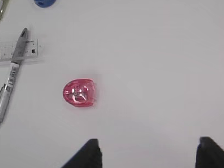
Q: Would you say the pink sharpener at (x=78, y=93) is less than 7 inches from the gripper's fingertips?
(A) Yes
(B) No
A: B
